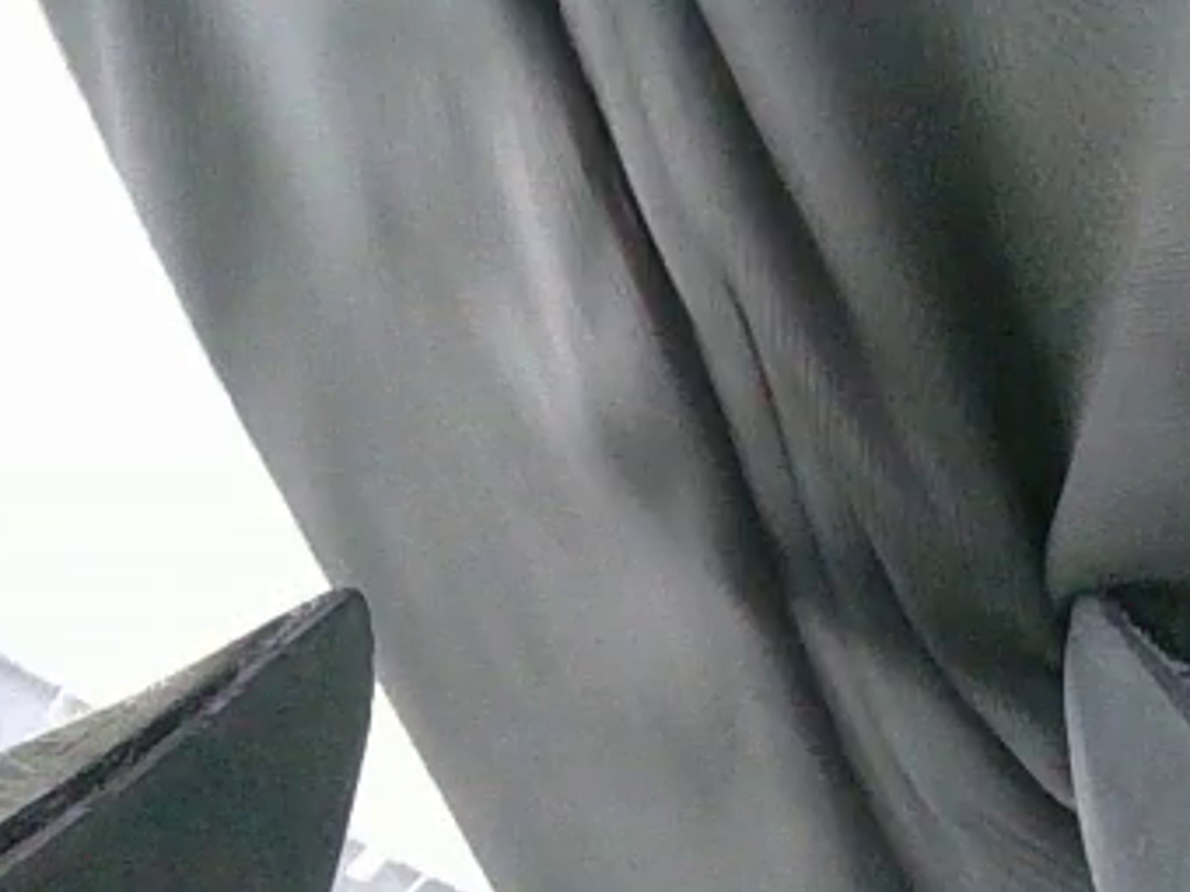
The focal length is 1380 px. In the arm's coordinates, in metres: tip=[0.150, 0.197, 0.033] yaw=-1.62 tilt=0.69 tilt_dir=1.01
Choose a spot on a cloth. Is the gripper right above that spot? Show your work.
Cloth: pixel (950, 82)
Going straight down, the gripper lands at: (812, 544)
Gap right in the image ~ 0.011 m
Gap up in the image ~ 0.056 m
Image right, in the arm's axes = (cos(yaw), sin(yaw)) = (cos(-1.62), sin(-1.62)) = (-0.049, -0.999)
Image up, in the arm's axes = (-sin(yaw), cos(yaw)) = (0.999, -0.049)
Move = gap right * image right + gap up * image up = 0.011 * (-0.049, -0.999) + 0.056 * (0.999, -0.049) = (0.055, -0.014) m
New position = tip + move = (0.150, 0.197) + (0.055, -0.014) = (0.205, 0.183) m
Distance to move = sqrt(0.055**2 + (-0.014)**2) = 0.057 m
Lined up (within 0.02 m)? 0.057 >= 0.02, so no
